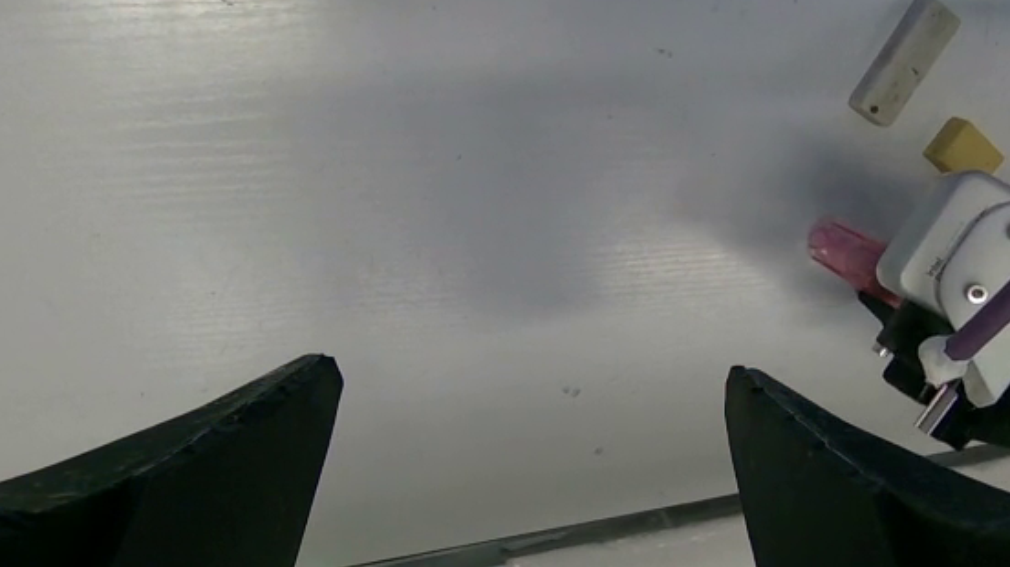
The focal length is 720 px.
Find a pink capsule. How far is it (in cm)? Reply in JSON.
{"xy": [846, 249], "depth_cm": 34.6}
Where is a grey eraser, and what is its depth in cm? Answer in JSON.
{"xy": [904, 57], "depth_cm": 31.2}
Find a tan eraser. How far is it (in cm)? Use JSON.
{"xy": [963, 145], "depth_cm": 33.8}
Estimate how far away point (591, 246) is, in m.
0.321
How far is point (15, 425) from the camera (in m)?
0.287
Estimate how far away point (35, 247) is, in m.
0.263
